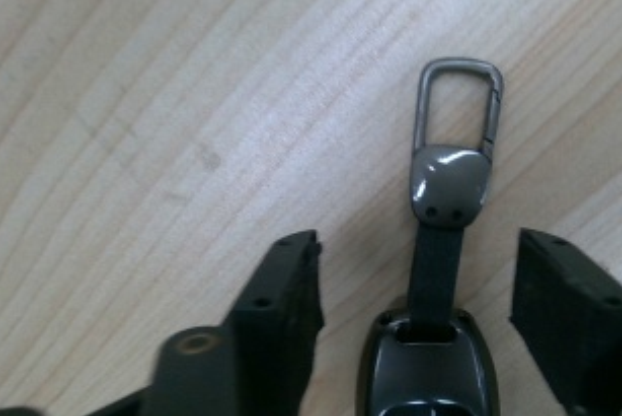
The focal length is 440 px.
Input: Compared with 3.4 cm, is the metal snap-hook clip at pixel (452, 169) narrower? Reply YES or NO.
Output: YES
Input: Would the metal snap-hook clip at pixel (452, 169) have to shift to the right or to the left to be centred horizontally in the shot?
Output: left
